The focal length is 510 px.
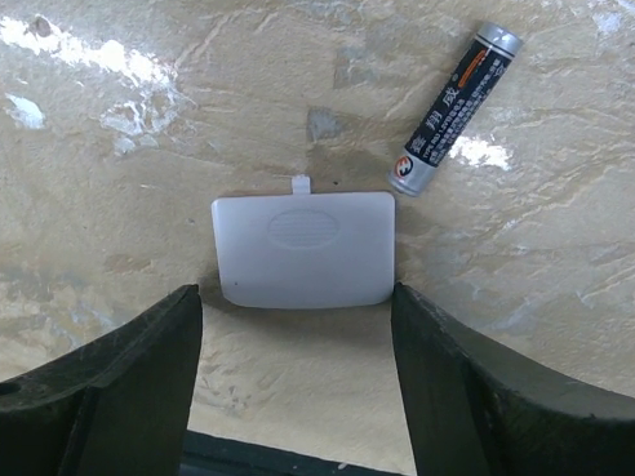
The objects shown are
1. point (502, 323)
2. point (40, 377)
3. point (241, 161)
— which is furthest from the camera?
point (502, 323)

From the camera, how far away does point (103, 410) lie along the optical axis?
74mm

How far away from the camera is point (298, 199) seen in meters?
0.136

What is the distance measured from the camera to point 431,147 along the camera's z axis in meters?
0.121

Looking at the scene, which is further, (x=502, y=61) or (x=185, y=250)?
(x=185, y=250)

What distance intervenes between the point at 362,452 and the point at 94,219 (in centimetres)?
12.4

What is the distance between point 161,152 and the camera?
0.132 metres

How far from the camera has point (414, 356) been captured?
11.9cm

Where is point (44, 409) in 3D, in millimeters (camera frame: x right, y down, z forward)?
(-32, 20, 59)

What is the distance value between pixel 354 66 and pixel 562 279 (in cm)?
8.5

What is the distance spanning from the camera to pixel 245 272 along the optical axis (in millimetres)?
145

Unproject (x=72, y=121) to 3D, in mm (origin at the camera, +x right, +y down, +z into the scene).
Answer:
(-64, -30, 129)

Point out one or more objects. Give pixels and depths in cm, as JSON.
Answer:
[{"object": "black battery", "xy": [454, 112], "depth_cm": 11.7}, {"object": "flat white battery cover", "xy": [303, 249], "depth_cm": 14.1}]

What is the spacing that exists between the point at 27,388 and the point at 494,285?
12.1cm

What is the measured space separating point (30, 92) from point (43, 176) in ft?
0.076

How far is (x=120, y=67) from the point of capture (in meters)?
0.122

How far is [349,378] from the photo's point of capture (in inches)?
6.67

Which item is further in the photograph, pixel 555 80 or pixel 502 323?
pixel 502 323
